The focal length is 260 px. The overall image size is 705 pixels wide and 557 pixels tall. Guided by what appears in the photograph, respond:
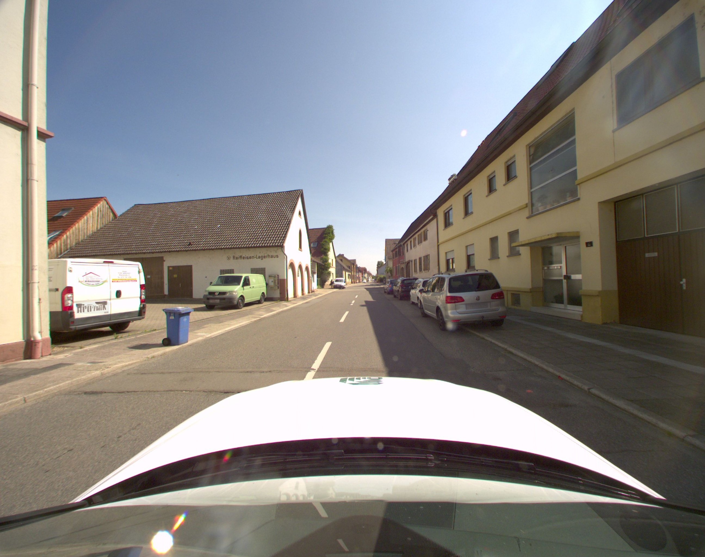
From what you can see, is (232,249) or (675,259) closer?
(675,259)

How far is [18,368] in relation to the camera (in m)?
4.61

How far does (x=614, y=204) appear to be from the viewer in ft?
22.9

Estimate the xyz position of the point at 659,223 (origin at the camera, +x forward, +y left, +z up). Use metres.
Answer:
(5.96, -6.83, 1.19)

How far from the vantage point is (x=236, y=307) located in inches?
561

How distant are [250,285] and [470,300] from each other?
42.1 feet

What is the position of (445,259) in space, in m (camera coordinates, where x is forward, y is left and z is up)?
(19.03, -6.33, 1.26)

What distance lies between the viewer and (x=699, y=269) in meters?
5.25

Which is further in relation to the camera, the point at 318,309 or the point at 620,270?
the point at 318,309

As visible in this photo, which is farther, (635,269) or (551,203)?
(551,203)

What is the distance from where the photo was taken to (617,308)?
696 cm

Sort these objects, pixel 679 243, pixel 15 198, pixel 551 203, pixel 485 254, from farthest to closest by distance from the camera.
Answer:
1. pixel 485 254
2. pixel 551 203
3. pixel 679 243
4. pixel 15 198

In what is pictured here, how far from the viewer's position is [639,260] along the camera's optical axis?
6.38 meters

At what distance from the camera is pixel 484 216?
13.0m

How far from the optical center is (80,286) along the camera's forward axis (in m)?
6.91

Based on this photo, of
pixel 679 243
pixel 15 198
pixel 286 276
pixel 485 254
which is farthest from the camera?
pixel 286 276

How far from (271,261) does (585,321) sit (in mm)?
17874

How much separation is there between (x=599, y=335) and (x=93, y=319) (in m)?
12.6

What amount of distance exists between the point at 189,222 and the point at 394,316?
2163 centimetres

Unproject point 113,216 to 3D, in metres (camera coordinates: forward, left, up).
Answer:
(25.86, 23.96, 5.81)

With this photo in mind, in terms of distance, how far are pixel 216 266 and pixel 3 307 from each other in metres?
16.2

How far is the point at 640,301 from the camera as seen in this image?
6383 mm

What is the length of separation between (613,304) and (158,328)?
13314 millimetres
